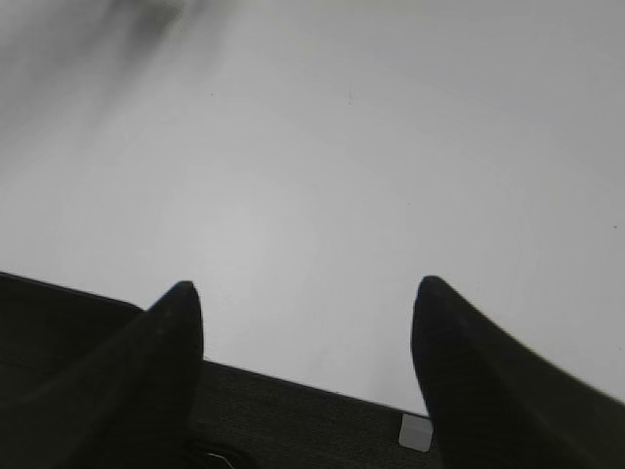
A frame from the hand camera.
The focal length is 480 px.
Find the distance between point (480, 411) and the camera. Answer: 81 millimetres
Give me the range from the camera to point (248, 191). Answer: 363 millimetres
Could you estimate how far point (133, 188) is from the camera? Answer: 365 millimetres
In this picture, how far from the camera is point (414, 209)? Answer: 353 millimetres
